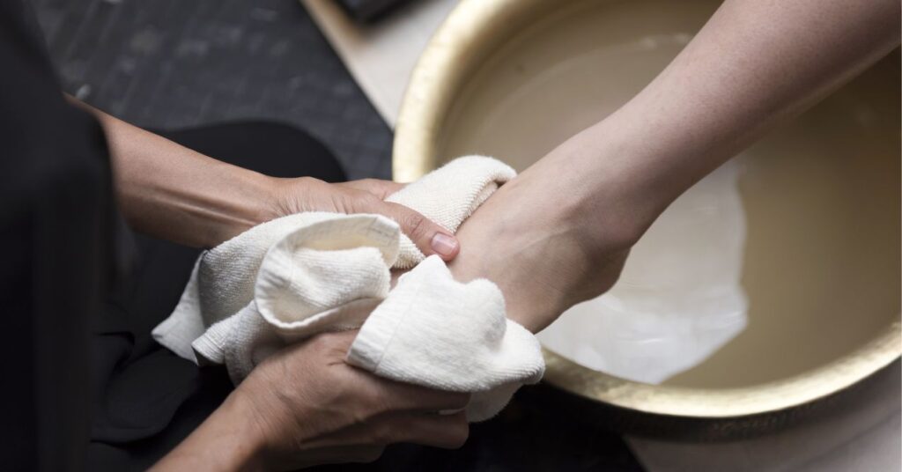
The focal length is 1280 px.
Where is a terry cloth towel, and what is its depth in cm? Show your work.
Position in the image: (359, 294)
Edge pixels: (186, 289), (502, 302)
Apparent span = sqrt((502 - 186)**2 + (302 - 289)**2) = 316 px
Physical span ~ 27.0 cm
Distance from the camera = focal length * physical span / apparent span = 1280 * 27.0 / 316 = 109.4 cm
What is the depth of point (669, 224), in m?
1.377
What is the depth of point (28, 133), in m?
0.792
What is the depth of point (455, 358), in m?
1.060
